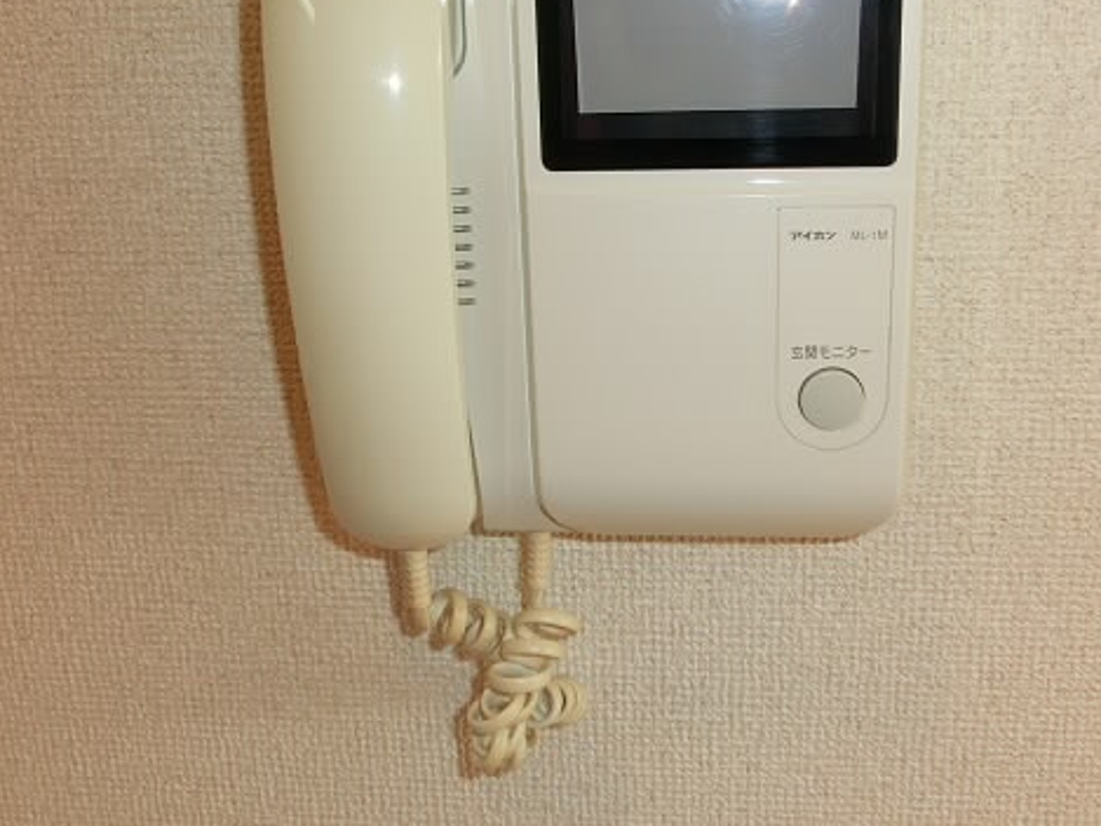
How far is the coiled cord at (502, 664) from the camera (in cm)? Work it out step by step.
Edge pixels: (425, 551), (500, 776)
Real span ≈ 8.5 cm
Span in the image = sqrt((500 - 425)^2 + (776 - 551)^2) = 237 px
Focal length ≈ 1030 px
Distance = focal length * real span / span in the image = 1030 * 8.5 / 237 = 36.9 cm
